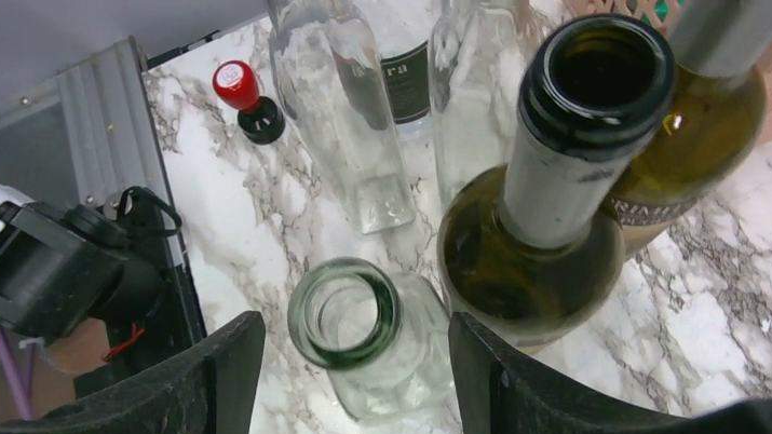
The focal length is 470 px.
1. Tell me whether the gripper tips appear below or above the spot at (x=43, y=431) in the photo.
Above
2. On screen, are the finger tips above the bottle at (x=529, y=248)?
No
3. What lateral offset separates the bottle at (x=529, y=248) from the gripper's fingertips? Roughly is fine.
6 centimeters right
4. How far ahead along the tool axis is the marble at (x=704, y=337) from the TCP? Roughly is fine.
Roughly 9 centimeters
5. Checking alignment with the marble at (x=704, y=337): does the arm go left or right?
Right
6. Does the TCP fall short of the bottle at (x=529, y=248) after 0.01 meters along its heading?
Yes
